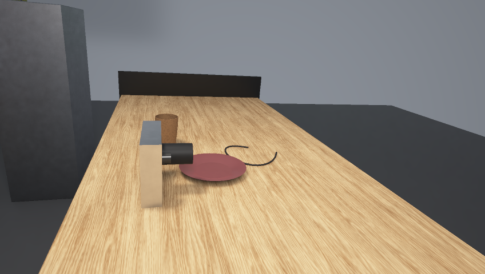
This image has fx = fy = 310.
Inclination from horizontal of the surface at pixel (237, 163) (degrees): 16
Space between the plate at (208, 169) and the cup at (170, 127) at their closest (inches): 4.3
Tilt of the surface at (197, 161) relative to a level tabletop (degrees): 21
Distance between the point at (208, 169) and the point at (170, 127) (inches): 7.7
